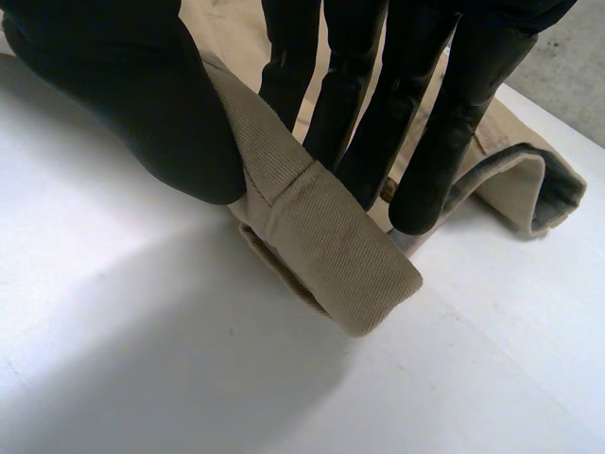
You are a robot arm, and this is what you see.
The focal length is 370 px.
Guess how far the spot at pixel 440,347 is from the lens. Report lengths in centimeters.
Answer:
17.0 cm
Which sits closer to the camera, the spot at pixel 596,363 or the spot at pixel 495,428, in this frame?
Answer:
The spot at pixel 495,428
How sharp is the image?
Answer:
Slightly soft and grainy
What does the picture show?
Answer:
A black robotic hand is over a tan piece of fabric with thick stitched edges, lying on a white surface.
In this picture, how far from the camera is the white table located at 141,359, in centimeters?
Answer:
12.6 cm
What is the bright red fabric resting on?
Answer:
The fabric is tan, not bright red, and it rests on a white surface.
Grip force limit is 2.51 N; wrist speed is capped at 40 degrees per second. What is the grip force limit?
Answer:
2.51 N
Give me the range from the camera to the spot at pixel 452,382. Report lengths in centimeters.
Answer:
16.0 cm
